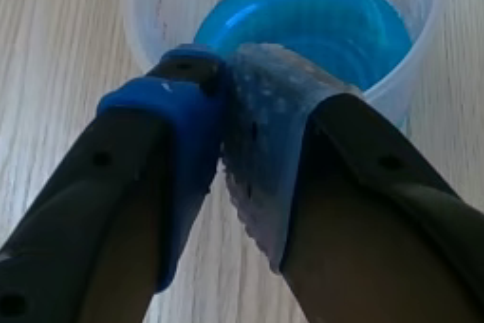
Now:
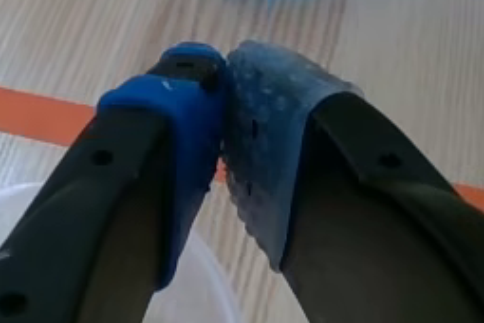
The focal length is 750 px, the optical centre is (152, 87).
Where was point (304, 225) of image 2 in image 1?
on the gripper
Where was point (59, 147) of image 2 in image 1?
out of view
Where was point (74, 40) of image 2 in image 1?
hidden
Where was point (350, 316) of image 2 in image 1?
on the gripper
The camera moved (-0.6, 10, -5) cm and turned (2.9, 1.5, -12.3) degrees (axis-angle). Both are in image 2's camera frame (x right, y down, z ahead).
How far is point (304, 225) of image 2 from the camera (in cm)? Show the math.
In image 1: it moves with the camera, so can't triangulate
Estimated depth ≈ 9.4 cm
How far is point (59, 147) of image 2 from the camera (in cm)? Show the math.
In image 1: out of view, so can't triangulate
Estimated depth ≈ 30.0 cm
